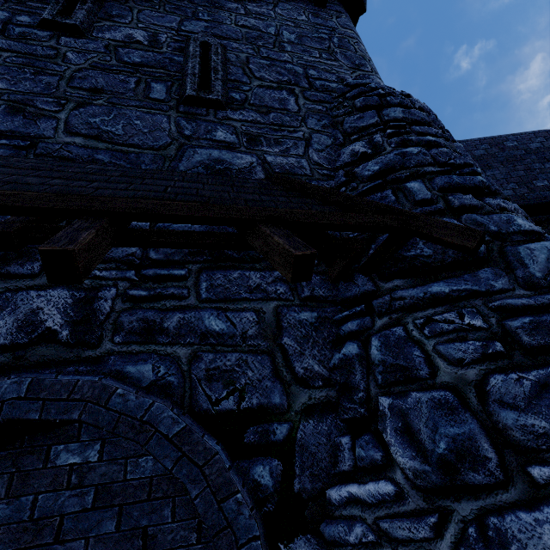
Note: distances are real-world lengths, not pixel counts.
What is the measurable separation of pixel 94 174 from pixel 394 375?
3259 mm

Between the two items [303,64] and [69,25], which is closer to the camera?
[69,25]

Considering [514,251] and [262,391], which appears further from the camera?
[514,251]

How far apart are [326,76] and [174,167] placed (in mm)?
3872

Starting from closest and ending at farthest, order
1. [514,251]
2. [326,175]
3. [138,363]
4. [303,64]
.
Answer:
[138,363] → [514,251] → [326,175] → [303,64]

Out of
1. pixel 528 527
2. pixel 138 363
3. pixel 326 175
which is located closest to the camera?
pixel 528 527

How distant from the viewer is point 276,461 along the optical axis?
2.12 meters

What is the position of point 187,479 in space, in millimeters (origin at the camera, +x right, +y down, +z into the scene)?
(-600, 1411, 1893)

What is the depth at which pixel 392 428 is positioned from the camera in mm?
2045

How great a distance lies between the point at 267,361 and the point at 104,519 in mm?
2066

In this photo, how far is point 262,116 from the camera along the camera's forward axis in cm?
425

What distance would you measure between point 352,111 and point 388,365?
4.17 metres

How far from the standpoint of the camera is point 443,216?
2.98 meters

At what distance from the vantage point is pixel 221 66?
4512 mm

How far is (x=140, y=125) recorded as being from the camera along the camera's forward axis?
3605mm

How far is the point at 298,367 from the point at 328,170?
280 cm

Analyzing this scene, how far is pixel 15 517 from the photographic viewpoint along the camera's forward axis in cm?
239

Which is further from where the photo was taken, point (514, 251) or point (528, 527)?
point (514, 251)

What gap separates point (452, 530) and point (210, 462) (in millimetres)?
1559

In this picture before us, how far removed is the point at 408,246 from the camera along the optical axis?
9.07 feet

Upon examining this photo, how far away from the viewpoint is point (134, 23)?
15.7 feet

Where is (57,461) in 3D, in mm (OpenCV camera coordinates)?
(-2073, 1771, 2617)

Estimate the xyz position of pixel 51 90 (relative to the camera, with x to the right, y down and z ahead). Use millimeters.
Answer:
(-2902, -2398, 3578)
